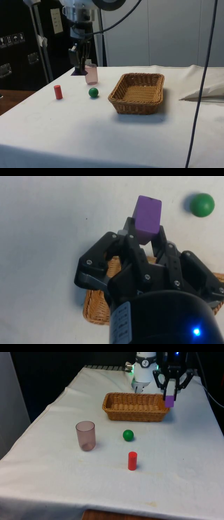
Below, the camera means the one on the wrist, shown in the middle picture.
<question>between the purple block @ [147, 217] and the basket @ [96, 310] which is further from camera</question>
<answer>the basket</answer>
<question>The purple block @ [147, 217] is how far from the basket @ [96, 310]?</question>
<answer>about 0.334 m</answer>
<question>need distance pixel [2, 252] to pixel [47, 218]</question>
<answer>about 0.126 m</answer>
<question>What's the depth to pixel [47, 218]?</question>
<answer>about 0.413 m</answer>
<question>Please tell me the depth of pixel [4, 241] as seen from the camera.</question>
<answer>about 0.434 m</answer>
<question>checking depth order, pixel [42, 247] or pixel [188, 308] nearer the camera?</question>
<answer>pixel [188, 308]</answer>
